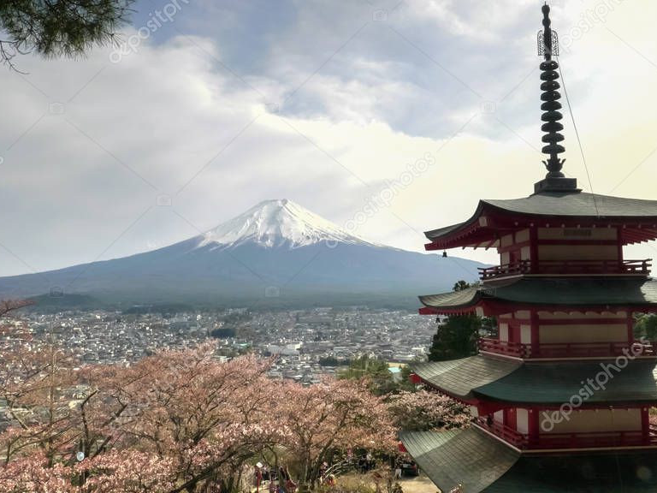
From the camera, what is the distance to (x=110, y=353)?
59.3 meters

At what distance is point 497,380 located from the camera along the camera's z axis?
418 inches

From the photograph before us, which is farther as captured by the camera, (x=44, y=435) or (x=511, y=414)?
(x=44, y=435)

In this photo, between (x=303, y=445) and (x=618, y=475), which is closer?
(x=618, y=475)

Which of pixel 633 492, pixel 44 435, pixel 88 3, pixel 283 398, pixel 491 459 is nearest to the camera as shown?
pixel 88 3

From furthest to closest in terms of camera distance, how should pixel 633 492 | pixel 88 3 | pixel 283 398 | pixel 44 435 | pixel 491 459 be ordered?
pixel 283 398
pixel 44 435
pixel 491 459
pixel 633 492
pixel 88 3

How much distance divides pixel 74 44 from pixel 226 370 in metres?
16.8

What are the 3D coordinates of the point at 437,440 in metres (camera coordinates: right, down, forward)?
(3.09, 5.49, 14.06)

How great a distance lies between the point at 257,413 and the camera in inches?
827

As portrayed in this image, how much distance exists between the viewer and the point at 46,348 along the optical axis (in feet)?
66.4

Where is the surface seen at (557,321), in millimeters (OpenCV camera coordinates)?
(5153, 1687, 11148)

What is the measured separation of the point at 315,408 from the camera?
19427 mm

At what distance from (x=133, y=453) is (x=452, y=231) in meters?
10.2

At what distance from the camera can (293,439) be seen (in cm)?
1757

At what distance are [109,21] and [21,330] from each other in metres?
16.7

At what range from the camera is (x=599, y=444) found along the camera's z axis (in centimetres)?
1046

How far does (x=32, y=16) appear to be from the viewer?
207 inches

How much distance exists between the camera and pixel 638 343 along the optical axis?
11.2m

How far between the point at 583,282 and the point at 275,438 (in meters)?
10.5

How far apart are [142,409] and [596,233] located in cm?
1672

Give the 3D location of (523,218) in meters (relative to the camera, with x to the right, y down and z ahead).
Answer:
(4.16, -0.59, 10.55)

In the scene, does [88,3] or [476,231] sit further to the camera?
[476,231]

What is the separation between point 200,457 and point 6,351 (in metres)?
11.4
